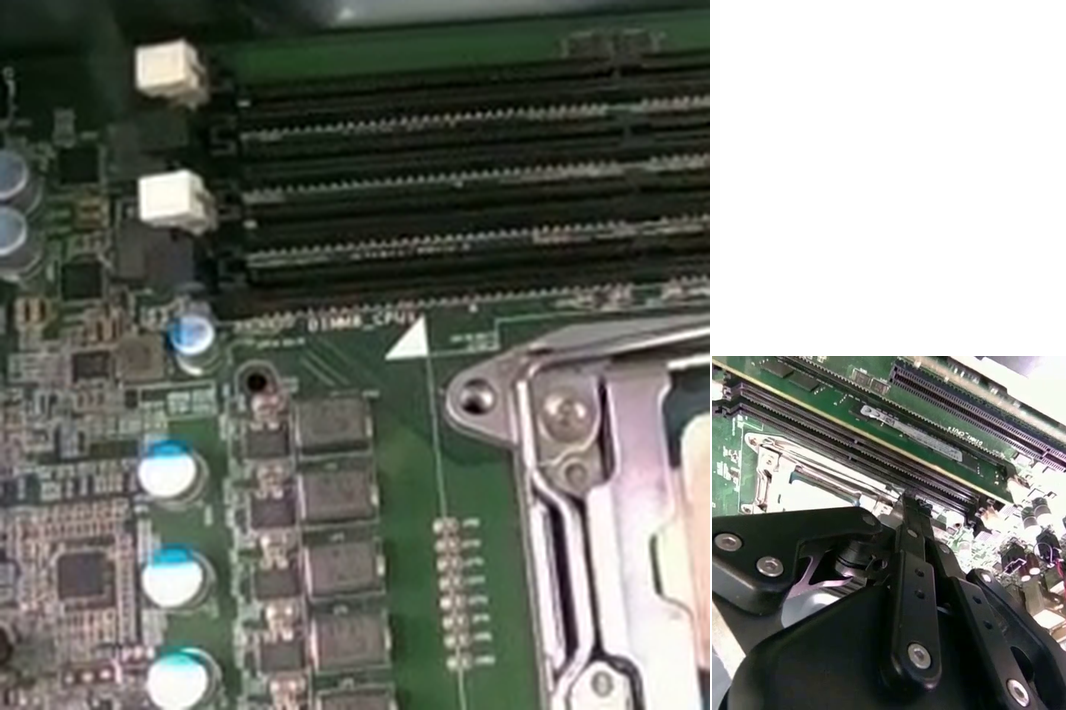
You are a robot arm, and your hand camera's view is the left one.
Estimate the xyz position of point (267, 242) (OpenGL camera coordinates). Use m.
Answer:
(-0.013, 0.017, -0.194)

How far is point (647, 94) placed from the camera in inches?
7.83

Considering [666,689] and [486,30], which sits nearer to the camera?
[666,689]

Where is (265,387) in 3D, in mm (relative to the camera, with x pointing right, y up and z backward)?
(-13, -5, -192)

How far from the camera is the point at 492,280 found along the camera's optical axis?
19.2cm

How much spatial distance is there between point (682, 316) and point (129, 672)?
0.096 m

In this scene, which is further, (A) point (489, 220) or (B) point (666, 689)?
(A) point (489, 220)

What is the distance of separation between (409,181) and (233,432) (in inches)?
1.86

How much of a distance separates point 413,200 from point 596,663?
0.240ft

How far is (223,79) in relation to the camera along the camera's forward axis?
0.626 ft

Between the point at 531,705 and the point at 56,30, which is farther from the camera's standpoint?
the point at 56,30

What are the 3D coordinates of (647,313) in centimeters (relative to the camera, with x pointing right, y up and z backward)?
(4.5, 0.6, -19.2)

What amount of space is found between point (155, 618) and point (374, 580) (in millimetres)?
32

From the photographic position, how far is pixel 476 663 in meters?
0.180

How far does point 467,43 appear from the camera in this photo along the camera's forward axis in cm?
20.5

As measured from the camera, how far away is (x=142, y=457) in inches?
7.16

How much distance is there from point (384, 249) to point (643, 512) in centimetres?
5.6

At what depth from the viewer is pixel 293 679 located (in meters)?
0.180

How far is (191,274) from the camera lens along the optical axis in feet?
0.581

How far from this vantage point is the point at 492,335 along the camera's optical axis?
0.192 metres
